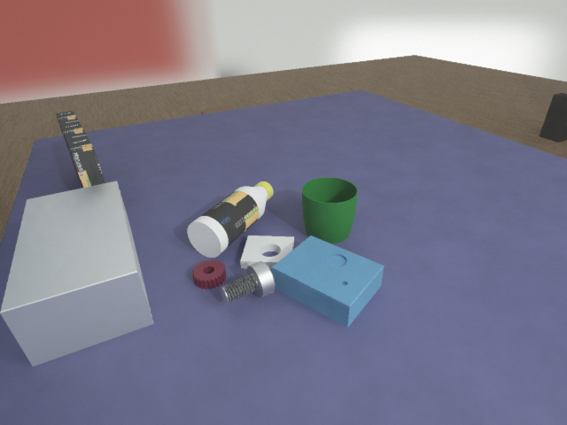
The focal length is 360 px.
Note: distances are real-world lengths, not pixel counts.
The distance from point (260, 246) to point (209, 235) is 2.7 inches.
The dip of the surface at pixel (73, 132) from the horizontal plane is 0°.
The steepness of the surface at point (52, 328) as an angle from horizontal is 90°.
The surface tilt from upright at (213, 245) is 0°.
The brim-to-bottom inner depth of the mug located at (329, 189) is 2.5 inches.
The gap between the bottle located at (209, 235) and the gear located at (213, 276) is 0.5 inches.
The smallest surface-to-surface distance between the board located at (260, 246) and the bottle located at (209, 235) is 0.3 inches.
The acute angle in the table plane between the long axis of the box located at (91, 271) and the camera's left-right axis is 64°.
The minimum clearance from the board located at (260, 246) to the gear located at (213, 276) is 0.8 inches.
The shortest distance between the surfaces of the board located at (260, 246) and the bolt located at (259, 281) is 0.8 inches.
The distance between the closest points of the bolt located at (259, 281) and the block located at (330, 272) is 0.2 inches.
